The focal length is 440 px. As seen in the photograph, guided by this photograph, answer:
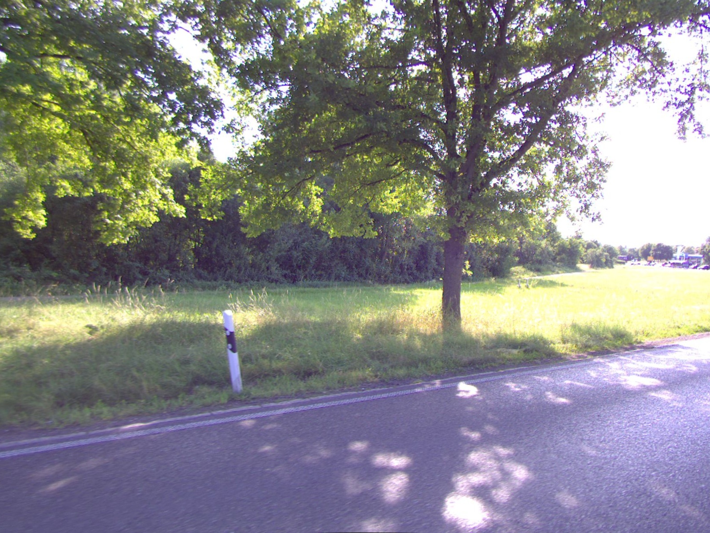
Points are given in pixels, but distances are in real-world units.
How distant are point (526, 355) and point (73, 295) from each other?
18.2 meters

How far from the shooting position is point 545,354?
26.6ft

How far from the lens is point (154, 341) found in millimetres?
8103

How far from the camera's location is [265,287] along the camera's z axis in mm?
24866

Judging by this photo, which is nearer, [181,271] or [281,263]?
[181,271]

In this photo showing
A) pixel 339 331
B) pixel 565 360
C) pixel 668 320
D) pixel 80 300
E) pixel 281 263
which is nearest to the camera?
pixel 565 360

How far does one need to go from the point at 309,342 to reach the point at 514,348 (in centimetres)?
388

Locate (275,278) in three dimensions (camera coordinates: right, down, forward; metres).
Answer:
(-5.55, 0.83, 30.66)

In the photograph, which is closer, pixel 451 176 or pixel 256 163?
pixel 256 163

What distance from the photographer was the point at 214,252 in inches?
1107

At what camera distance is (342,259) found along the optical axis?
36.9 meters

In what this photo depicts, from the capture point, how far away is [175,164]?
86.8ft

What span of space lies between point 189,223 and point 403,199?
15951mm

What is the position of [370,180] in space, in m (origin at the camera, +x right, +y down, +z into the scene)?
(0.55, -2.83, 15.06)

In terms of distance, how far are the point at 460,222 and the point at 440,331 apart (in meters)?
3.06

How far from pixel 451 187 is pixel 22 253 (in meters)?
23.9

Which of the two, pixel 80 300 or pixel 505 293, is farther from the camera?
pixel 505 293

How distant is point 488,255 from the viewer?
58652mm

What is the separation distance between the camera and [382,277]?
39.7 m

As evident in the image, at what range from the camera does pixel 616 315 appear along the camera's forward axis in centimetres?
1250

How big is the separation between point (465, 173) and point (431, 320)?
404 centimetres

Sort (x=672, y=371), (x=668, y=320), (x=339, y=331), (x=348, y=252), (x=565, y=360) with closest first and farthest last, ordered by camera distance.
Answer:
(x=672, y=371) < (x=565, y=360) < (x=339, y=331) < (x=668, y=320) < (x=348, y=252)

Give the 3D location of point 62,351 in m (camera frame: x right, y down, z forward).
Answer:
(-4.52, 1.26, 6.90)
